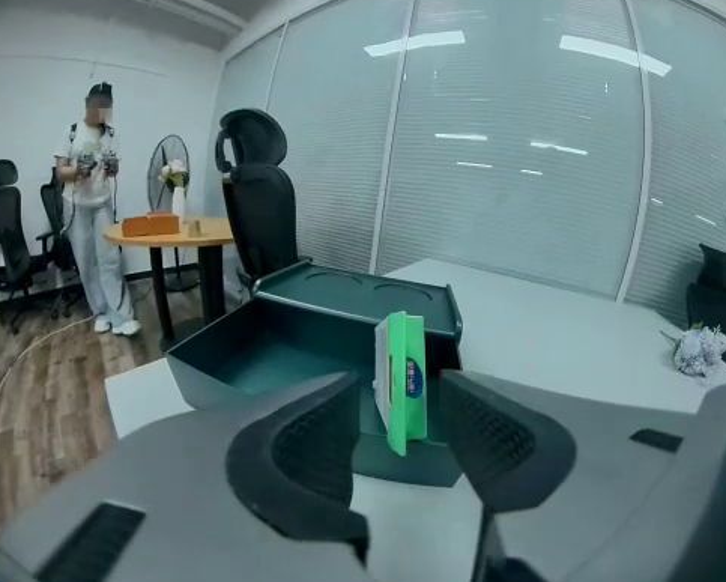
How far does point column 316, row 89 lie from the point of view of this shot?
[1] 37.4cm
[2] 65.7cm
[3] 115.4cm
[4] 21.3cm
3

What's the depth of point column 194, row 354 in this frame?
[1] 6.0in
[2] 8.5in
2

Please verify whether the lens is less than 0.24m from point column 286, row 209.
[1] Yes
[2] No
2

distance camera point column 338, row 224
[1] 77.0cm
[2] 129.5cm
2

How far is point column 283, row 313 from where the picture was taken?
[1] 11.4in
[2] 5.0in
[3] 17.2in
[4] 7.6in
1

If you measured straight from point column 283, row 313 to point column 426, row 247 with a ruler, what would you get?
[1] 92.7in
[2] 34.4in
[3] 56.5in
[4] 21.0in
2

